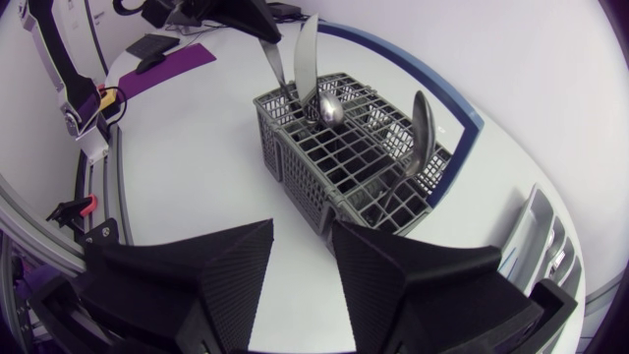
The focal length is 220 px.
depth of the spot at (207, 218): 11.2in
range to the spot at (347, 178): 7.8in
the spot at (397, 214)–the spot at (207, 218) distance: 9.5in
